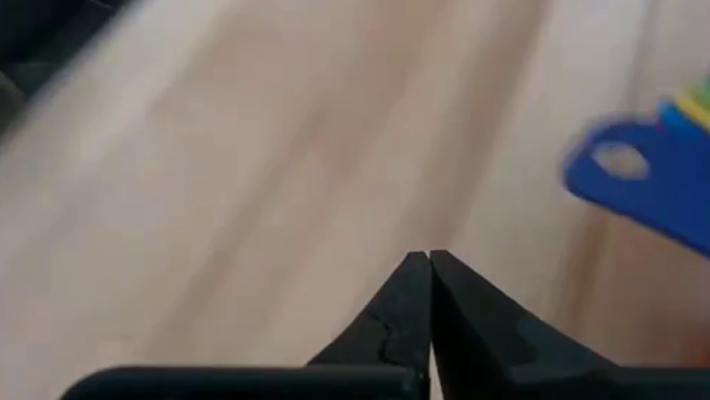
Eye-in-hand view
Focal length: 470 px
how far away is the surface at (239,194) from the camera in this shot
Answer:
0.180 m.
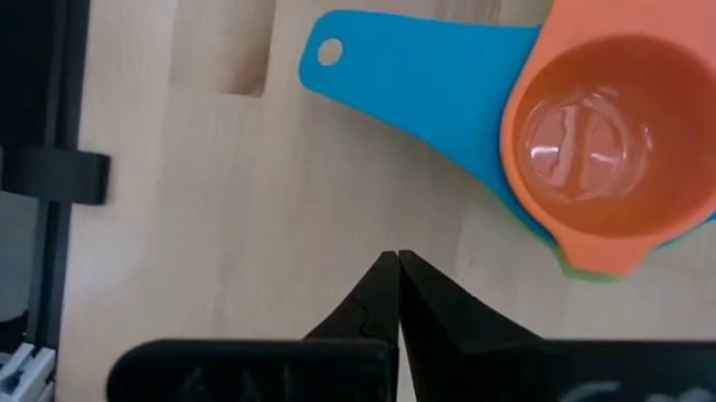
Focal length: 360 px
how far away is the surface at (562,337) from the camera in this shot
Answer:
0.150 m.
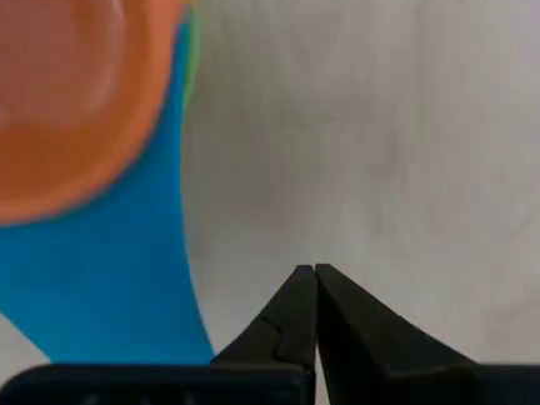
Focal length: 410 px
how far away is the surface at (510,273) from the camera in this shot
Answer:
0.147 m.
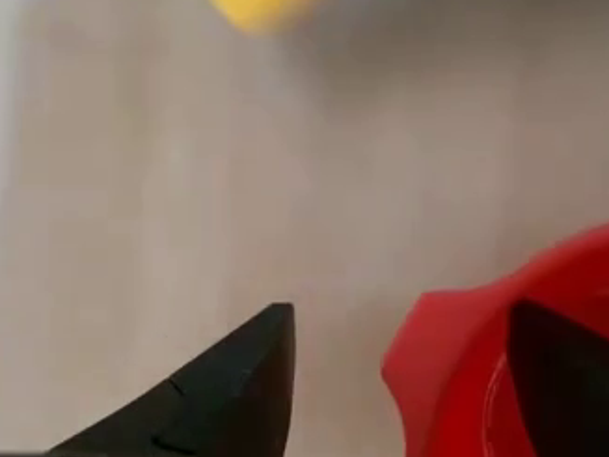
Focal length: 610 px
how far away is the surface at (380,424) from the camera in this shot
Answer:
0.140 m.
